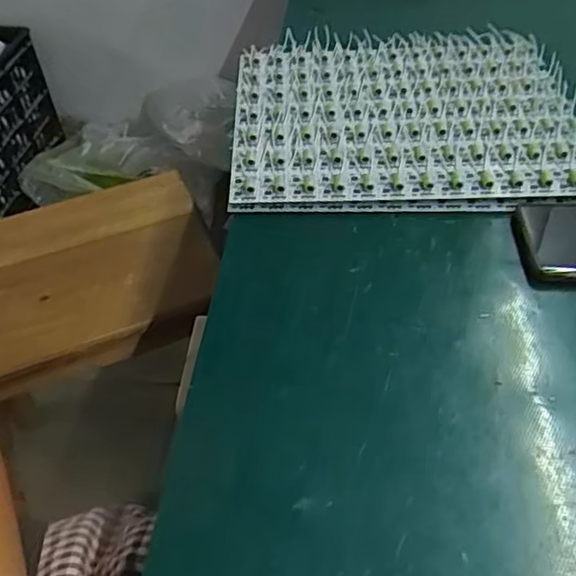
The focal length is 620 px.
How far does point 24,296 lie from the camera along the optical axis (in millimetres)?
730

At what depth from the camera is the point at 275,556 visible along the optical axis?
0.299 meters

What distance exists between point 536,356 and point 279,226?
20.2 cm

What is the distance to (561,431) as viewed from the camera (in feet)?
1.124

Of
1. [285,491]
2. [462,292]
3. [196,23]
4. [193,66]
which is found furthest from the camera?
[193,66]

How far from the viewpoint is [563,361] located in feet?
1.222

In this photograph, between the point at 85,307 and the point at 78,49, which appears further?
the point at 78,49

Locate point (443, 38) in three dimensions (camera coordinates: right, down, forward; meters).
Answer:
(0.155, -0.249, 0.623)

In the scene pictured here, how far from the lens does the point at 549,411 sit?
1.152 feet

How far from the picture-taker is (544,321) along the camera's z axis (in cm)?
39.6

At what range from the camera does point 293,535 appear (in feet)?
1.007

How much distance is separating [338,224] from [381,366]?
132mm

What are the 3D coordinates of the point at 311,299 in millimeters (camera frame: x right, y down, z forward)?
(16, 7, 408)

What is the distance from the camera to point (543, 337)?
0.386m

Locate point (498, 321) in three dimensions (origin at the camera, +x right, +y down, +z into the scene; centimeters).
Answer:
(13.4, 2.1, 39.5)

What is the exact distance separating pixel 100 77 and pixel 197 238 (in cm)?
91.0

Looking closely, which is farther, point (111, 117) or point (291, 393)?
point (111, 117)

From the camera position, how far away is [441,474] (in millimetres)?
328

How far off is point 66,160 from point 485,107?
1207 mm

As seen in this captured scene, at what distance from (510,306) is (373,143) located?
0.183 metres

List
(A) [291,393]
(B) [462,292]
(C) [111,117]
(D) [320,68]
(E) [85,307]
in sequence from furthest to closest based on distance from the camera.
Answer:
(C) [111,117] → (E) [85,307] → (D) [320,68] → (B) [462,292] → (A) [291,393]

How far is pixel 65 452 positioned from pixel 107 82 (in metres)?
0.859
